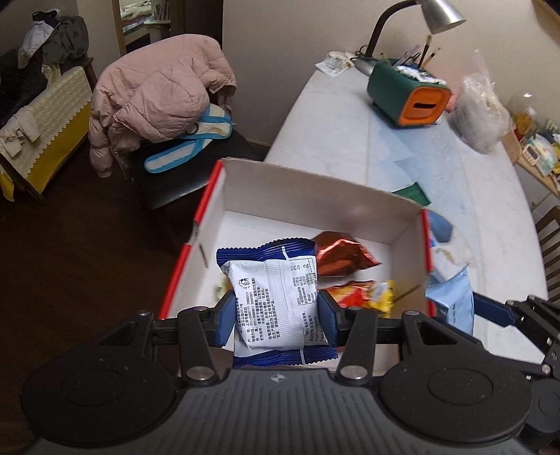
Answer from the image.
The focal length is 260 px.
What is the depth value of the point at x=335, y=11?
70.7 cm.

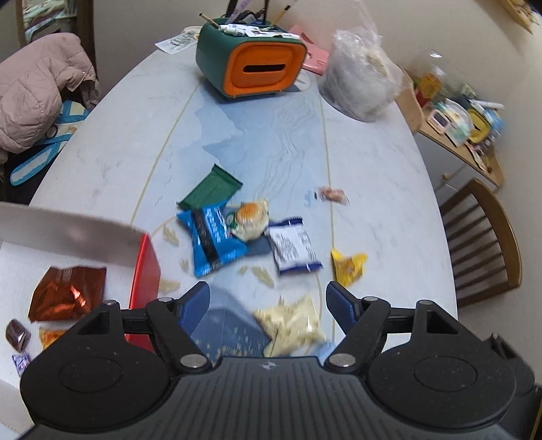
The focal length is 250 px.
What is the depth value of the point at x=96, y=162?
32.0 cm.

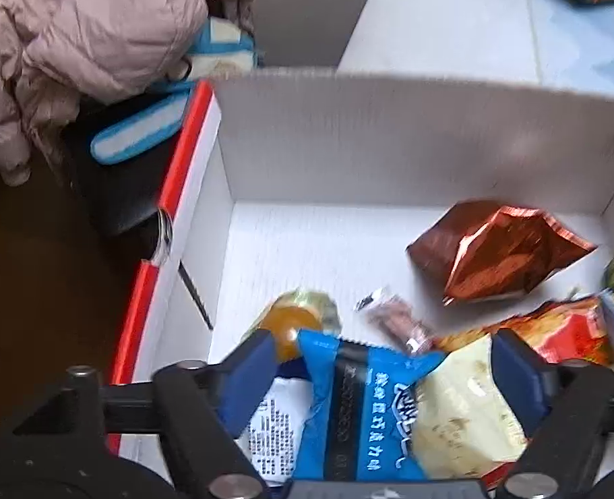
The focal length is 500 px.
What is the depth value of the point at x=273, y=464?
23.5 cm.

